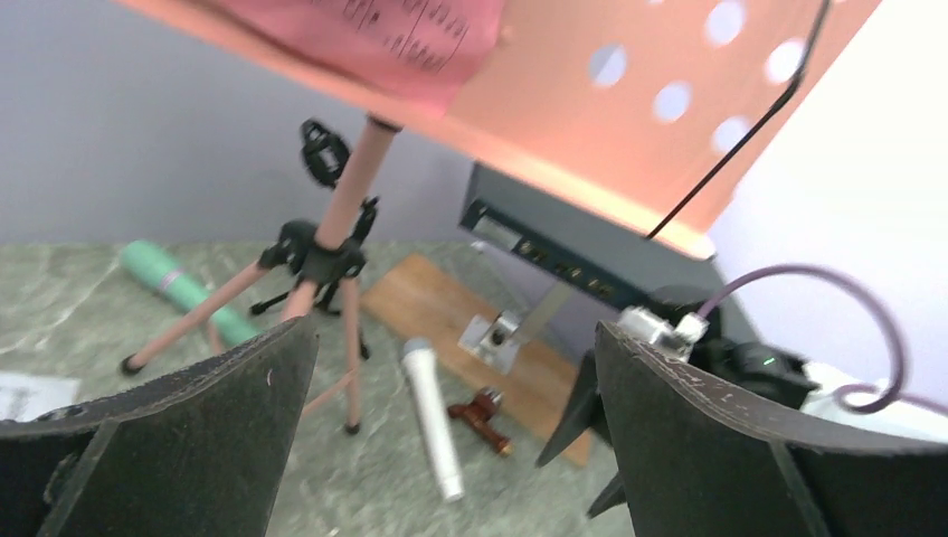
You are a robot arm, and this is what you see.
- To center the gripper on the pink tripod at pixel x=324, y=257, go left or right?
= left
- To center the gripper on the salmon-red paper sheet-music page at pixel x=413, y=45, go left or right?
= left
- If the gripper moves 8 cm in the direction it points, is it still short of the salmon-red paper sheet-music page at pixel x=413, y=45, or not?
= yep
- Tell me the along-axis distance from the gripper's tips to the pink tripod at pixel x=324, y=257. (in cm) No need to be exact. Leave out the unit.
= 13
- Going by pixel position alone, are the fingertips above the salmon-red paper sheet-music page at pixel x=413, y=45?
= nope
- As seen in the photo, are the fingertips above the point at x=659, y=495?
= yep
